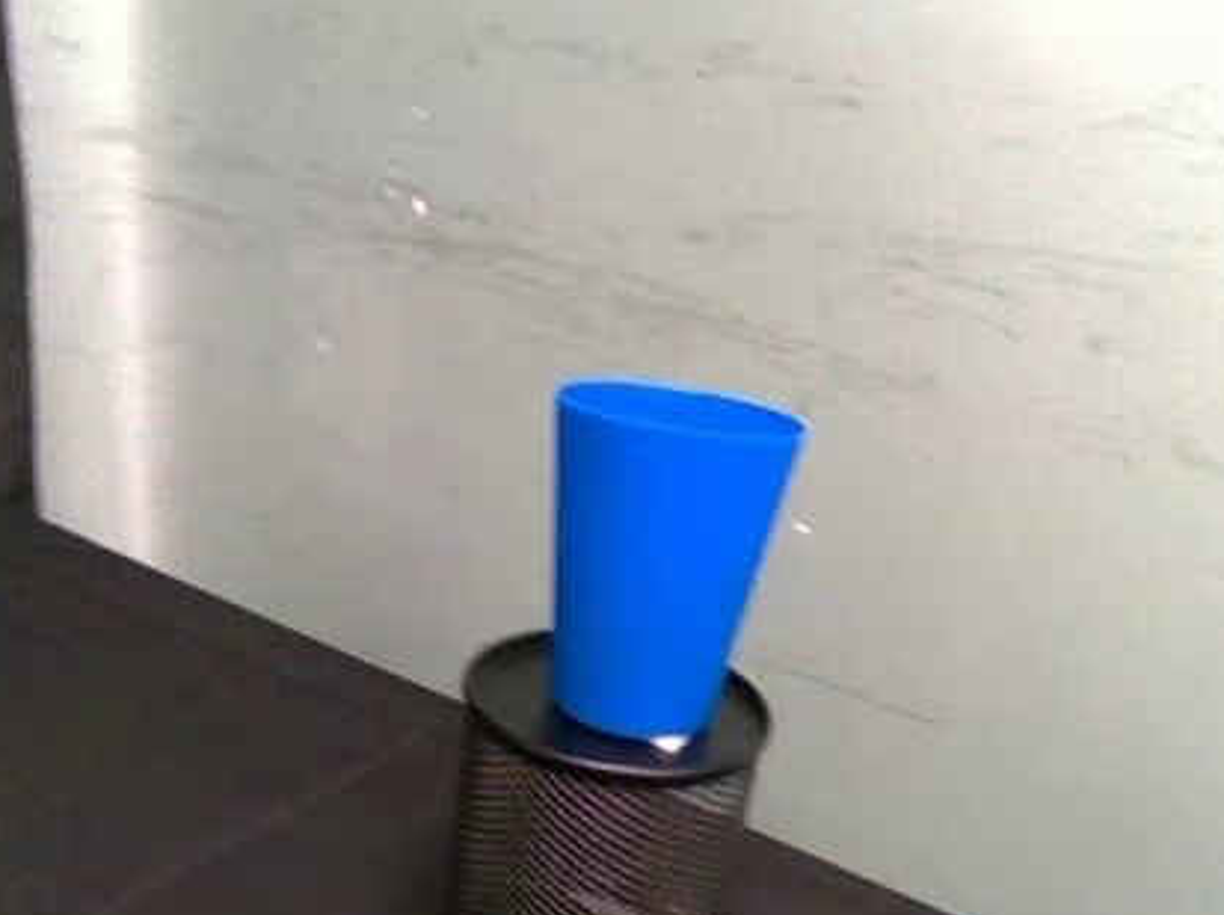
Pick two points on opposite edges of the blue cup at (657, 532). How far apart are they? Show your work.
Real span ≈ 9.9 cm
Opposite edges: (617, 737), (686, 388)
Apparent span = √((686 − 617)² + (737 − 388)²) = 356 px
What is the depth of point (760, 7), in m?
0.64
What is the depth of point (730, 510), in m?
0.27
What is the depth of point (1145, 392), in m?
0.57
